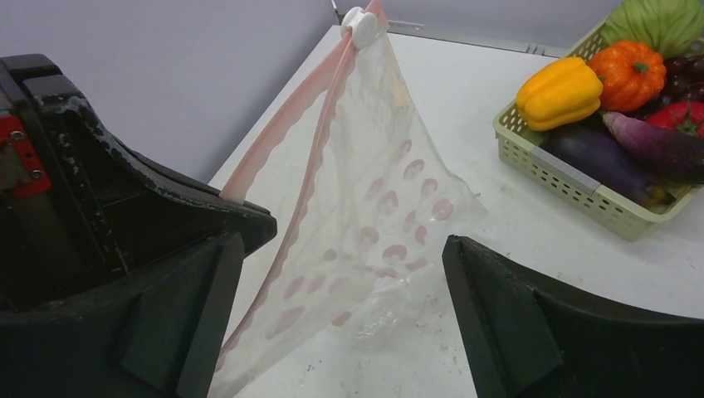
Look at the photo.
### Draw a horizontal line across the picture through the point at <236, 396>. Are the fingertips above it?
yes

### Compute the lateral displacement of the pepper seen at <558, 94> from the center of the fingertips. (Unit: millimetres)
241 millimetres to the right

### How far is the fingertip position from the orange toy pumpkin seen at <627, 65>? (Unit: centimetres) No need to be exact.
~45 centimetres

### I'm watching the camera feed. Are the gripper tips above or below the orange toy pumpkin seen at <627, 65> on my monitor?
below

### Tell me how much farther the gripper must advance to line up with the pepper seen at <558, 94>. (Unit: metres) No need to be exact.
~0.27 metres

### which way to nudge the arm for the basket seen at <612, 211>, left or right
right

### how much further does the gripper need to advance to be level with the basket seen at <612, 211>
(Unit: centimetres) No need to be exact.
~16 centimetres

